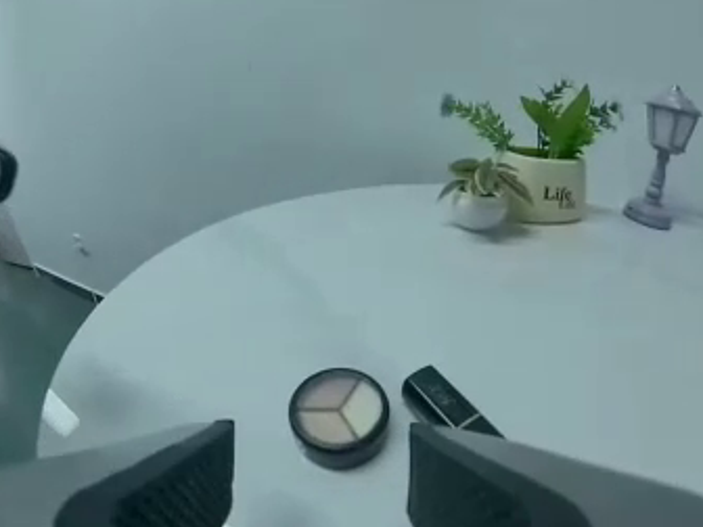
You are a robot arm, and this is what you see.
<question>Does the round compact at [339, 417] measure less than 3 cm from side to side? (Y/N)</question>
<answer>N.</answer>
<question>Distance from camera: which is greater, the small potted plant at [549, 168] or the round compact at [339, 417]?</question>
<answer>small potted plant</answer>
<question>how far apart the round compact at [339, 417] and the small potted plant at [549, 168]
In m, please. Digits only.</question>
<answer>0.363</answer>
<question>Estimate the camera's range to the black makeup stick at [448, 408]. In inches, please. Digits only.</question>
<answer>5.3</answer>
